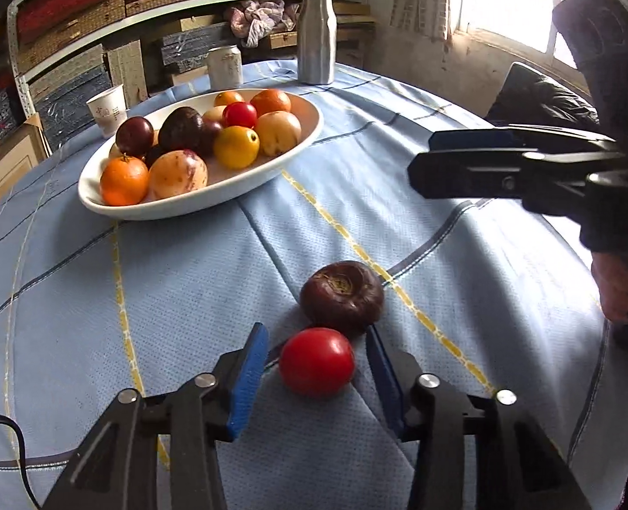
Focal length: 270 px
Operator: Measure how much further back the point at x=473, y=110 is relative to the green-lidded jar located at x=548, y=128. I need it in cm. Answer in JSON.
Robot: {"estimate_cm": null}
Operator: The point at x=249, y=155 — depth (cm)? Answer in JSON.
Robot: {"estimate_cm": 20.3}
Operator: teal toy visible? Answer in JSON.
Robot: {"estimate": false}
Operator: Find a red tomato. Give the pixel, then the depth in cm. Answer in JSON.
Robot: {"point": [317, 361], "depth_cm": 10.1}
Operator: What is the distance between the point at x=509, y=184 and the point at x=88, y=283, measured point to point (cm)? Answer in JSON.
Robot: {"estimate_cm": 25.6}
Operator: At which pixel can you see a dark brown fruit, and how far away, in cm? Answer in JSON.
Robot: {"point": [342, 297], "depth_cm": 12.8}
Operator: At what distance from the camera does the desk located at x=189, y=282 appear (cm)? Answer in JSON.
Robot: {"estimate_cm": 15.5}
